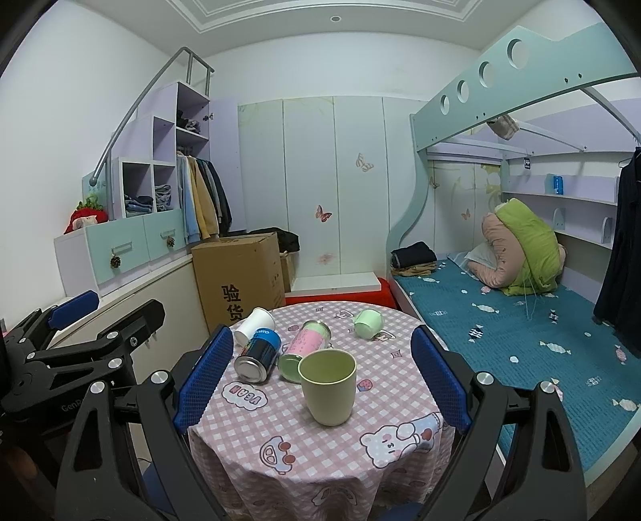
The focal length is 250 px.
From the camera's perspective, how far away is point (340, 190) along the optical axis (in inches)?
72.88

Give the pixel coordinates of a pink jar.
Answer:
(306, 348)

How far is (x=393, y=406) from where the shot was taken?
335mm

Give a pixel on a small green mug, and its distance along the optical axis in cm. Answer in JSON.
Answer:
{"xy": [368, 322], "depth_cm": 52.7}

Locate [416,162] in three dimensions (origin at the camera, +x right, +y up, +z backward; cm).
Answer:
(76.3, 76.9, -174.2)

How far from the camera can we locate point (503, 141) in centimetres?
157.7

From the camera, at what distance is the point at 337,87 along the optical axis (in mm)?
1645

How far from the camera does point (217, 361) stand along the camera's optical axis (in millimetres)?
94

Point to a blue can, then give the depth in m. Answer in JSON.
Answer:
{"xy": [258, 354], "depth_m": 0.418}

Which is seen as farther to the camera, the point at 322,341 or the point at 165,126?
the point at 165,126

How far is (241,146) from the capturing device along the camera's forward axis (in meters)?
1.78

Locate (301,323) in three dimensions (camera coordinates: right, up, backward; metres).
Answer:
(-0.050, -0.169, -0.646)

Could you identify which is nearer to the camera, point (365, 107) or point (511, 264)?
point (511, 264)

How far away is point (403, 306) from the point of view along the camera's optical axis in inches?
59.29

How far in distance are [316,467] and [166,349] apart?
1.04 m

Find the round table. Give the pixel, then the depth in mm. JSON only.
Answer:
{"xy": [320, 448], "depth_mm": 270}

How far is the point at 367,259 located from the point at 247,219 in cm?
102.4

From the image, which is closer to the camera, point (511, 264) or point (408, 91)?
point (511, 264)

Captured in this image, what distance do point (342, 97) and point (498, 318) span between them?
6.157ft

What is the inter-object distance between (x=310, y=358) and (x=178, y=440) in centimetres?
31.0

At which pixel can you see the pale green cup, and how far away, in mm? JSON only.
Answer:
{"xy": [327, 385], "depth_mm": 276}

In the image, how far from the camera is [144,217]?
38.91 inches

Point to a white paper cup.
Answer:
[254,326]
